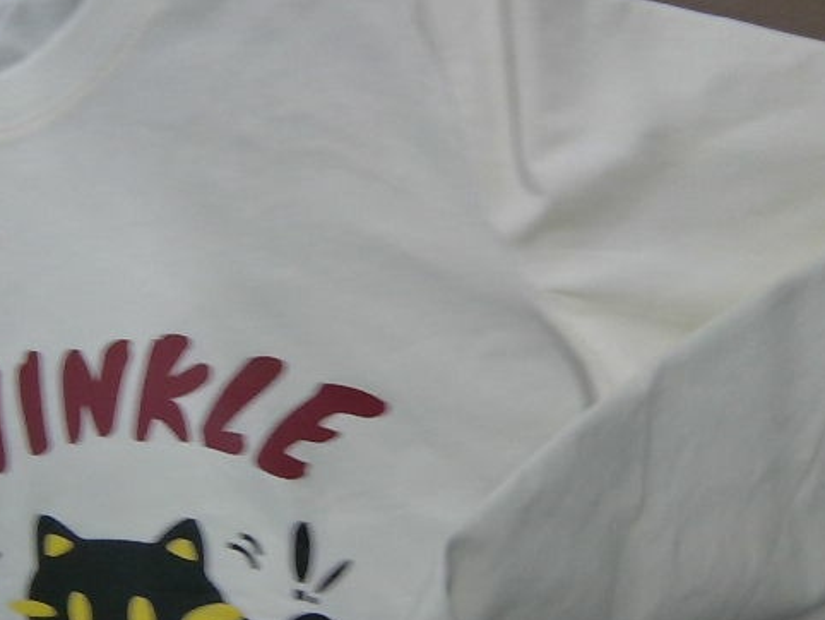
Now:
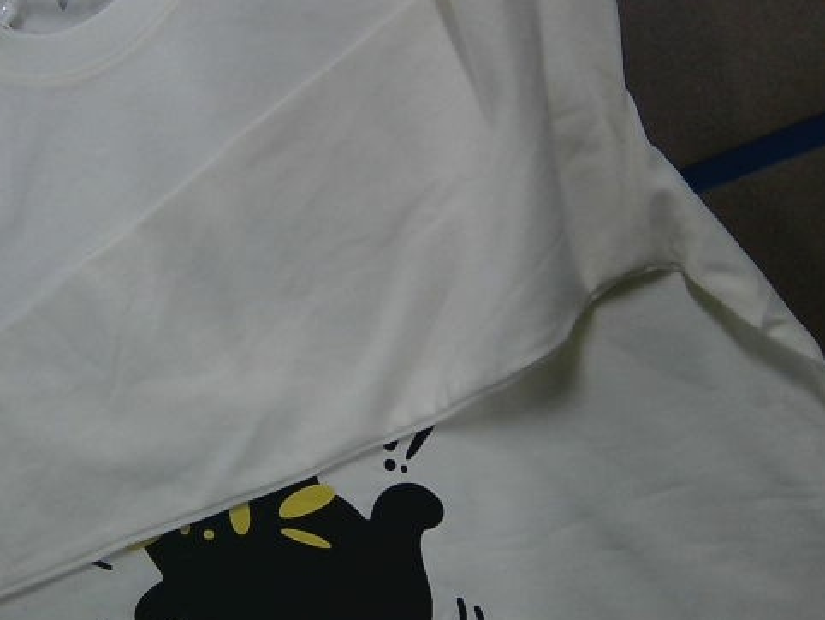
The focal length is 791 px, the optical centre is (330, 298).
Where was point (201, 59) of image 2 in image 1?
[118, 157]
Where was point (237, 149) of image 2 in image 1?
[155, 263]
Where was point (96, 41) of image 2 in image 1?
out of view
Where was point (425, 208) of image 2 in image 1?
[354, 360]
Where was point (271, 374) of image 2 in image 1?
[182, 497]
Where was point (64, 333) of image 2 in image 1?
out of view
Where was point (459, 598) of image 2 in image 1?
out of view
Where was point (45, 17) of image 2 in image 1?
out of view
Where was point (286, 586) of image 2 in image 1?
out of view
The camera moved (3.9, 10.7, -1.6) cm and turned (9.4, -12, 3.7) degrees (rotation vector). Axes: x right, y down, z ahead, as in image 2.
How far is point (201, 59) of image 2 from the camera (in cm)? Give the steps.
Match in image 1: (118, 157)
Lens distortion: small
Corrected for the turn = (118, 157) rotated by (-9.4, 12, -3.7) degrees = (286, 299)
Parallax in y = 299 - 59 = 240 px
Pixels from centre = 299 - 298 = 1 px
Depth = (focal length * move down - pixels from centre * move ahead) / parallax = (791 * 10.7 - 1 * (-1.6)) / 240 = (8463.7 - (-1.6)) / 240 = 8465.3 / 240 = 35.3 cm
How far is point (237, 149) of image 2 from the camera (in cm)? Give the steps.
Match in image 1: (155, 263)
Lens distortion: small
Corrected for the turn = (155, 263) rotated by (-9.4, 12, -3.7) degrees = (325, 399)
Parallax in y = 399 - 149 = 250 px
Pixels from centre = 399 - 298 = 101 px
Depth = (focal length * move down - pixels from centre * move ahead) / parallax = (791 * 10.7 - 101 * (-1.6)) / 250 = (8463.7 - (-161.6)) / 250 = 8625.3 / 250 = 34.5 cm
